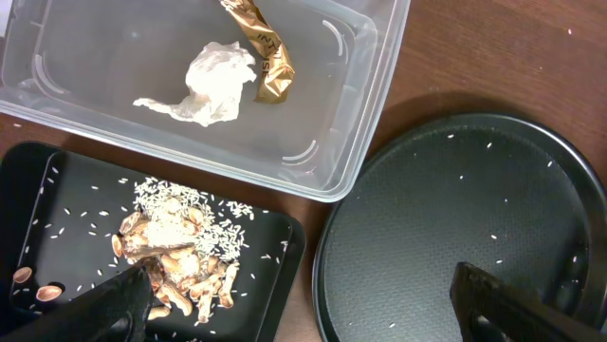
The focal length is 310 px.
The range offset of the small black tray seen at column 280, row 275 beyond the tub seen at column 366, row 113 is 4 in.
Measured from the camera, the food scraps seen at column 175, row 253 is 12 in away.
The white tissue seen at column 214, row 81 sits 10 in from the camera.
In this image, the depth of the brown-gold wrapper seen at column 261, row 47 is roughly 11 in.
